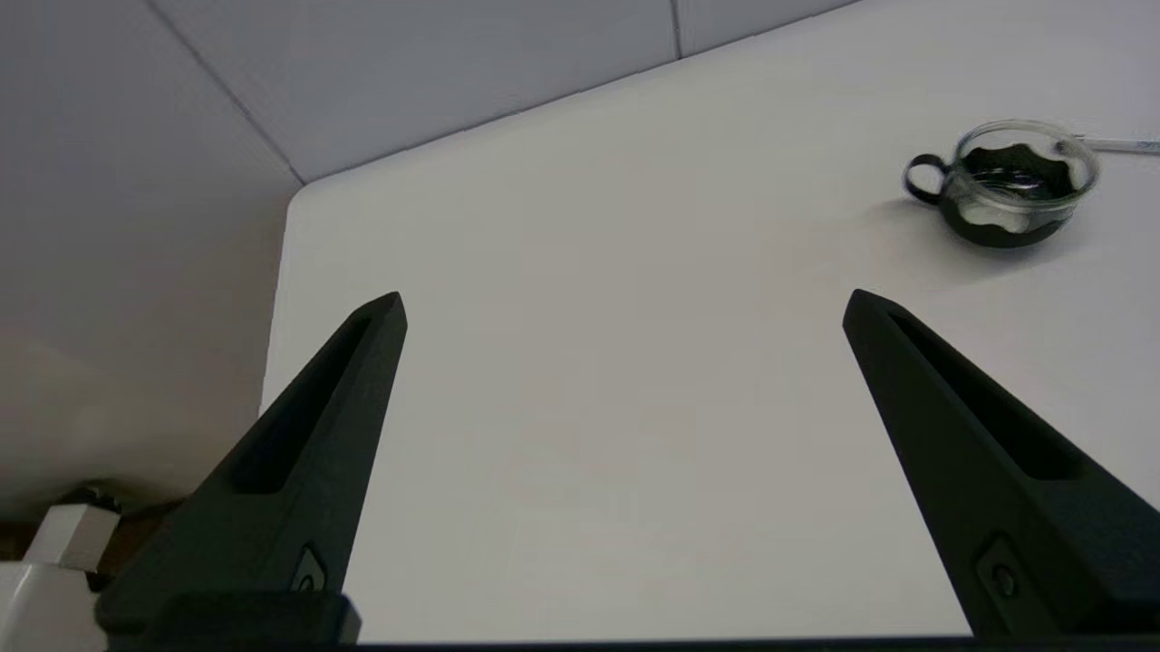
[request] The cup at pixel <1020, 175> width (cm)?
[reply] 7.9 cm
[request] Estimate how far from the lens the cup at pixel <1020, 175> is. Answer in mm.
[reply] 385 mm
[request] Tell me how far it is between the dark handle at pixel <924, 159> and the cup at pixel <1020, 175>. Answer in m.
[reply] 0.063 m
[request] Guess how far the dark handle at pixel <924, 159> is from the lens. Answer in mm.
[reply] 390 mm
